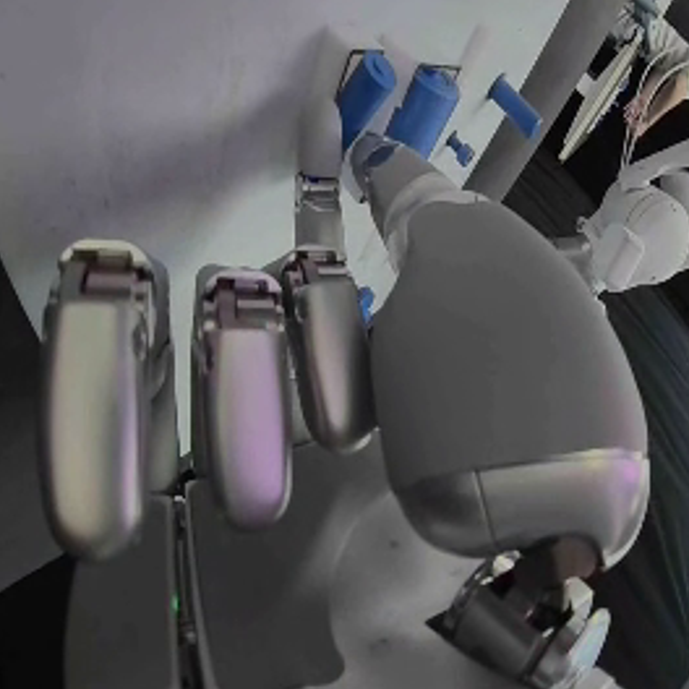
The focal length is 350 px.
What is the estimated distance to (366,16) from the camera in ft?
0.34

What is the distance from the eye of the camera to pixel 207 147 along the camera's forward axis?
10.5cm

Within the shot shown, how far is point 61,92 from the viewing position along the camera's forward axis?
0.193 feet

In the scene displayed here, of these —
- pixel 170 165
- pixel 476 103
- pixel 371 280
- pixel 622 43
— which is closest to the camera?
pixel 170 165

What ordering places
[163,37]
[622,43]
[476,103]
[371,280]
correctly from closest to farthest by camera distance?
[163,37], [476,103], [371,280], [622,43]

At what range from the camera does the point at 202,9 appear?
68 mm

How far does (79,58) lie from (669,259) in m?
0.46

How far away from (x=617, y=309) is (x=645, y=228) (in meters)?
1.79

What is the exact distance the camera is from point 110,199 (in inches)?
3.62

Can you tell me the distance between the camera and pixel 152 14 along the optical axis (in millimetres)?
61

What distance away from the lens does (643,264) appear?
287 millimetres

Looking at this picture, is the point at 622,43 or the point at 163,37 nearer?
the point at 163,37

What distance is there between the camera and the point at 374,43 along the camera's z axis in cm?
10.6

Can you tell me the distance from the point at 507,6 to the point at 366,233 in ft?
0.54

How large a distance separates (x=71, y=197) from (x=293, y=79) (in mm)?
81

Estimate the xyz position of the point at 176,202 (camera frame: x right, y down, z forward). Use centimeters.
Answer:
(-6.1, -3.8, 11.3)

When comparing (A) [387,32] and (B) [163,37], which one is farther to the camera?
(A) [387,32]

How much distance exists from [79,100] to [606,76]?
5.954 feet

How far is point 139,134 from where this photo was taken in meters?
0.08

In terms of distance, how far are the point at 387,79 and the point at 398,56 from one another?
2.2 centimetres

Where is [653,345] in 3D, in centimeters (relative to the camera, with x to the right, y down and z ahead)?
(187.3, 13.2, 165.4)

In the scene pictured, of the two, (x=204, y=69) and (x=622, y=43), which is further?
(x=622, y=43)

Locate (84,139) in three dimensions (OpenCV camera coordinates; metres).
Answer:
(-0.072, -0.039, 0.072)
